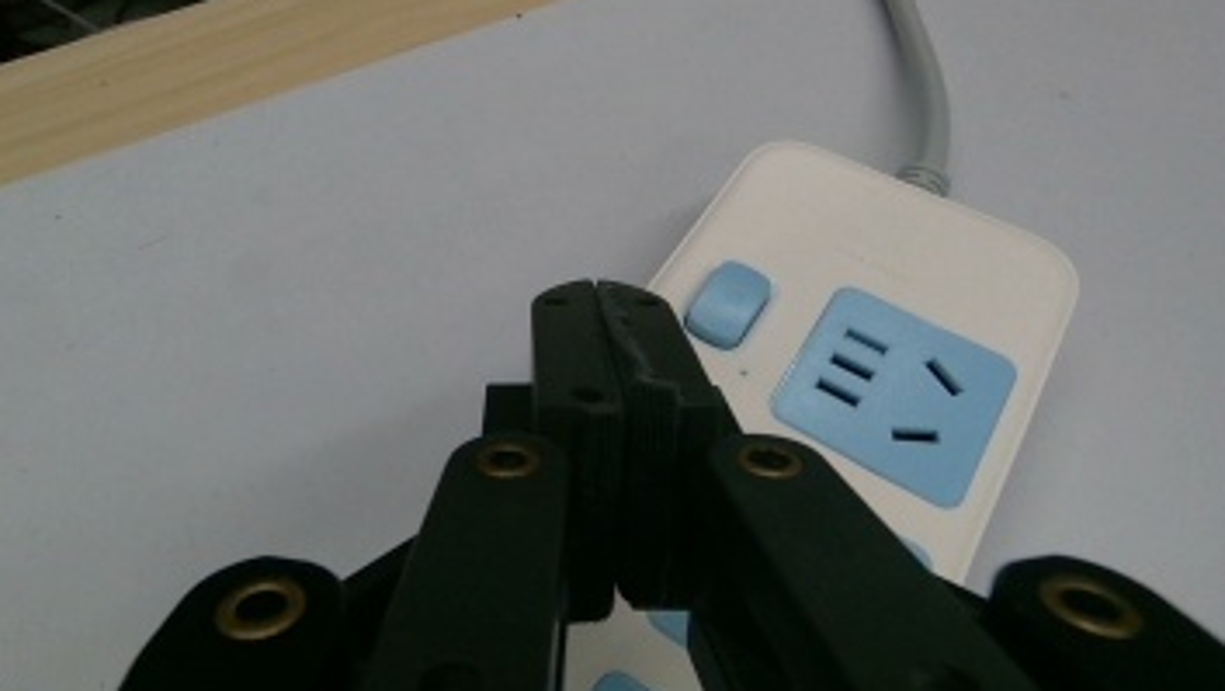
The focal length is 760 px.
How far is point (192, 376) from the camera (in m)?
0.177
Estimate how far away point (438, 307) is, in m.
0.183
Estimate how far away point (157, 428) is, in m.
0.170
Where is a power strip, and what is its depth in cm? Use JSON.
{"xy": [876, 307], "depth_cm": 14.1}
